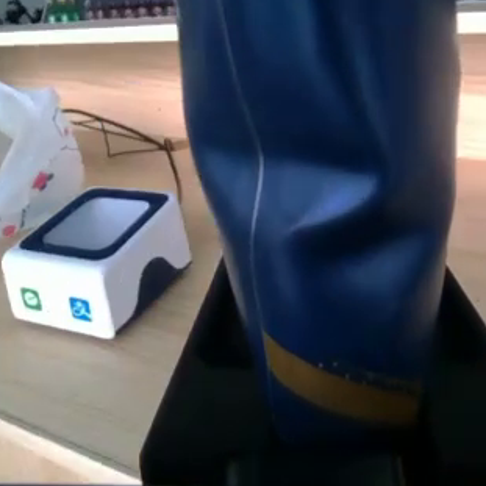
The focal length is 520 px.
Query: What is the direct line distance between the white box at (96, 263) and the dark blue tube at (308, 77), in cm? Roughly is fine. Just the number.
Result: 35
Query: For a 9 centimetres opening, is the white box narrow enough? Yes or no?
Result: No.
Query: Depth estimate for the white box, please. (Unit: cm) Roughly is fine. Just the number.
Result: 37
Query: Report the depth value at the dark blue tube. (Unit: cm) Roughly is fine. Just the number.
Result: 5
